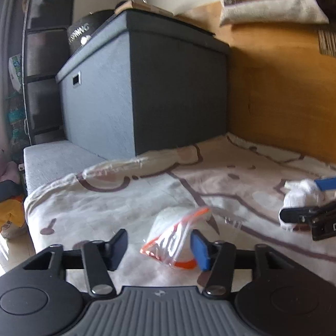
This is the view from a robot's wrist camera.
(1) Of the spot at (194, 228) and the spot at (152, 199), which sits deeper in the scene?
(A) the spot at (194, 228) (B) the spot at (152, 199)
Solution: (B) the spot at (152, 199)
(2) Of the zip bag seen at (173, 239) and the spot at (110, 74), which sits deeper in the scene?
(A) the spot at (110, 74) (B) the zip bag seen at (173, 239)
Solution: (A) the spot at (110, 74)
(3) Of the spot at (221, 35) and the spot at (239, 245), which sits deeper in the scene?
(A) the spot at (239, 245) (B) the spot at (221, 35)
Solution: (B) the spot at (221, 35)
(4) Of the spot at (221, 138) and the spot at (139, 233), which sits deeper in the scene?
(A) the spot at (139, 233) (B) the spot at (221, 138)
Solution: (B) the spot at (221, 138)
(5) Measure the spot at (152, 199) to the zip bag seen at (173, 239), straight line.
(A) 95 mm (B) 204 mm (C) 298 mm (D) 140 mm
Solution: (D) 140 mm
